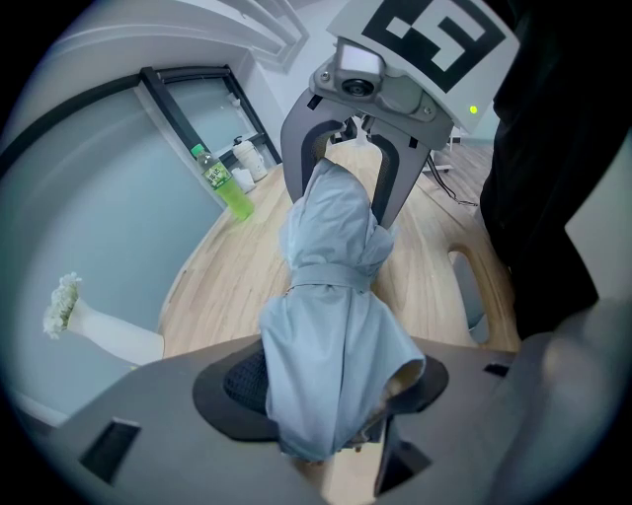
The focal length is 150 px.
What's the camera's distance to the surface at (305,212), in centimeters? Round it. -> 13
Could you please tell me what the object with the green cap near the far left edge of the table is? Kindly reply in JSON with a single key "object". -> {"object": "bottle"}
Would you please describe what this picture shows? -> A fisheye view shows grey gripper hardware around a bunched light blue cloth above a wooden table, with a green-capped bottle, white flowers and a person in dark clothing nearby.
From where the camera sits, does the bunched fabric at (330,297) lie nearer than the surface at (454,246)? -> yes
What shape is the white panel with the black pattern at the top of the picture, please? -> Roughly square
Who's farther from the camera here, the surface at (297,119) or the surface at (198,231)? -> surface at (198,231)
